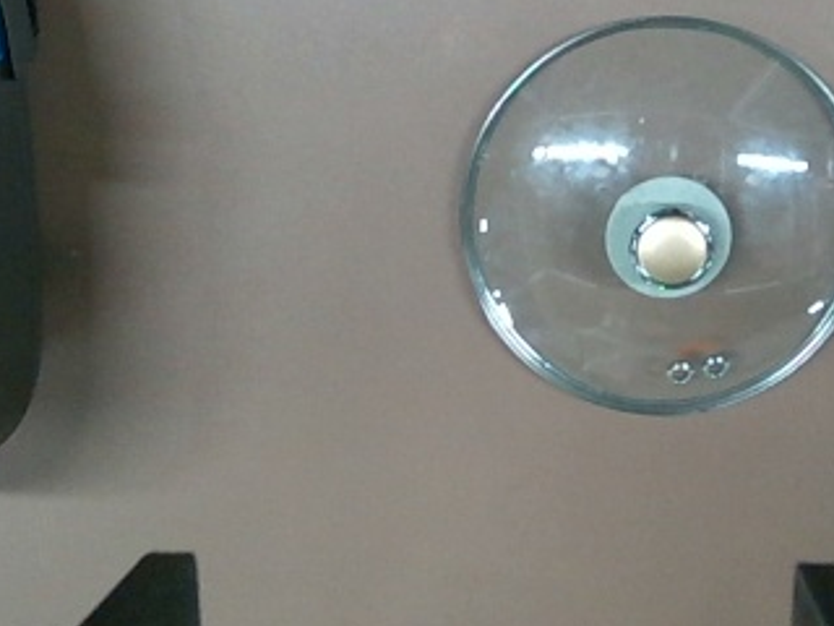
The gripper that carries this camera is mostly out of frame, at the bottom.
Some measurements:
Operator: find the forward offset of the lid at x=665, y=212 from the fingertips along the gripper's pointing direction
Measure in centimeters. Answer in a sentence.
Robot: The fingertips would come level with the lid at x=665, y=212 after a forward move of 39.8 centimeters.
Operator: The lid at x=665, y=212, relative to the gripper: left side or right side? Answer in a sentence.
Robot: Relative to the end effector, the lid at x=665, y=212 falls on the right.
Operator: What's the gripper-frame vertical offset between the gripper's line and the lid at x=665, y=212 in centimeters? Answer in a sentence.
Robot: To line the gripper up with the lid at x=665, y=212 in its own frame, it must move 4.0 centimeters up.
